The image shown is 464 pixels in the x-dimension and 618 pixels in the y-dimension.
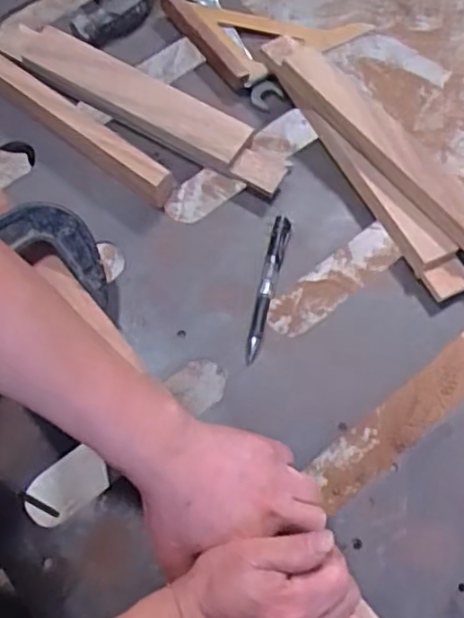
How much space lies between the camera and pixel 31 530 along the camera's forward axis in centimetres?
51.9

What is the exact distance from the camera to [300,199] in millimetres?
640

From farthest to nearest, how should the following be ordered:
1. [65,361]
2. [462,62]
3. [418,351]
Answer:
[462,62], [418,351], [65,361]

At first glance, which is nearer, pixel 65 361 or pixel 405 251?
pixel 65 361

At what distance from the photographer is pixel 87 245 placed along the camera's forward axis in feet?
1.865

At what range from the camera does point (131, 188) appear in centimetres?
63.8

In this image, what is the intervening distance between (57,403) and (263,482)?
148mm

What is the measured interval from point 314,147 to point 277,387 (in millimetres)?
243

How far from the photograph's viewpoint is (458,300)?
0.601 m

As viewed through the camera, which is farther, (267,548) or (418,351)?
(418,351)

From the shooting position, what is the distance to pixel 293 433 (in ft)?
1.832

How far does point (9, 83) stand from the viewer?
0.641 meters

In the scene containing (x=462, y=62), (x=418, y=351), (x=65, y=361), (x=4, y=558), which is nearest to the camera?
(x=65, y=361)

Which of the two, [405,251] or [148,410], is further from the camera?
[405,251]

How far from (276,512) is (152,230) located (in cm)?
29.3

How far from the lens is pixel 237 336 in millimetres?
584

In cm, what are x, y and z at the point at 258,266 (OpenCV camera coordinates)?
(2.4, -3.8, 60.9)

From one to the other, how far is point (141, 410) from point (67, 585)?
0.570 ft

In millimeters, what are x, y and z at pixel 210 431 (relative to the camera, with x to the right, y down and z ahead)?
(-15, 84, 463)

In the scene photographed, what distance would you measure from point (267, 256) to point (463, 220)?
0.555 feet

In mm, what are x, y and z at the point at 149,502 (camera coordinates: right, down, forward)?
(-54, 126, 440)

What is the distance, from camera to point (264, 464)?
18.22 inches

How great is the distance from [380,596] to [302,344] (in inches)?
8.01
